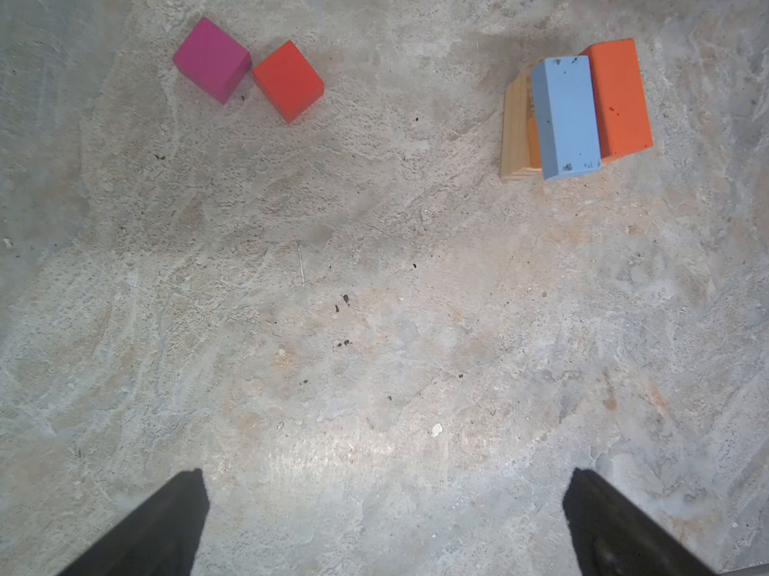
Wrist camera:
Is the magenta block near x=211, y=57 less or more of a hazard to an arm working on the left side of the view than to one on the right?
More.
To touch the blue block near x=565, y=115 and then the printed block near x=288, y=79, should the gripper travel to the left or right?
Left.
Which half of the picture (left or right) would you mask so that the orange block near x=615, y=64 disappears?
Right.
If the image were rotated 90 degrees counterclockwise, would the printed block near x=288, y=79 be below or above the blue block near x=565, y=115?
Below.
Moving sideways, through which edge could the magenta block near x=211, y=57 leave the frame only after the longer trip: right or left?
Right.
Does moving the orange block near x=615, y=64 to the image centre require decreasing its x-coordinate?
Yes.
